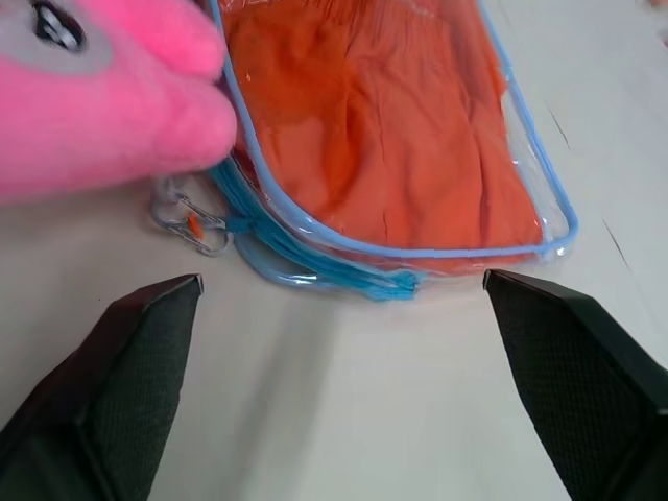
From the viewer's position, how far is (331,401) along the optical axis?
0.162 meters

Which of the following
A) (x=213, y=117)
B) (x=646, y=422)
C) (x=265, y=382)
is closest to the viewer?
(x=646, y=422)

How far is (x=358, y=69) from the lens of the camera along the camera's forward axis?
18.2 centimetres

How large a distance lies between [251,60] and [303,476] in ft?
0.518

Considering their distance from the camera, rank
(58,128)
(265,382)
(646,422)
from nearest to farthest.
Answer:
(646,422) → (58,128) → (265,382)

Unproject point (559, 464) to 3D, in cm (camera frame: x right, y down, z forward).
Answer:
(4.1, 3.8, 7.2)

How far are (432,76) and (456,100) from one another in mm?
17

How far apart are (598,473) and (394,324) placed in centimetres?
12.2

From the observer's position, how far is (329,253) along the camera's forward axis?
6.03 inches

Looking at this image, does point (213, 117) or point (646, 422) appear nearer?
point (646, 422)

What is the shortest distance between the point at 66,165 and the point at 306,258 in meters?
0.084

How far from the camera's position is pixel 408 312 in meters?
0.189

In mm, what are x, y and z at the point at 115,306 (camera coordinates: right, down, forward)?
(-38, 10, 72)

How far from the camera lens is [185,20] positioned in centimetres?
11.6

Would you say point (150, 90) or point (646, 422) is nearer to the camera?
point (646, 422)

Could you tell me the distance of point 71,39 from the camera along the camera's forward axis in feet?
0.293

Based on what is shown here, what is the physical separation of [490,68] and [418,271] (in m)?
0.126

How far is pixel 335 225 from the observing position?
152 millimetres

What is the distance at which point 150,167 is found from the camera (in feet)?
0.354

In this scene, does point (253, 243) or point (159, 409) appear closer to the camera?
point (159, 409)

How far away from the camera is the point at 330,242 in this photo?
147 millimetres

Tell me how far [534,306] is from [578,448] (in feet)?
0.083

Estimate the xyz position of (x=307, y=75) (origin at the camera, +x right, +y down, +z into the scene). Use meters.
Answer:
(-0.009, -0.072, 0.168)
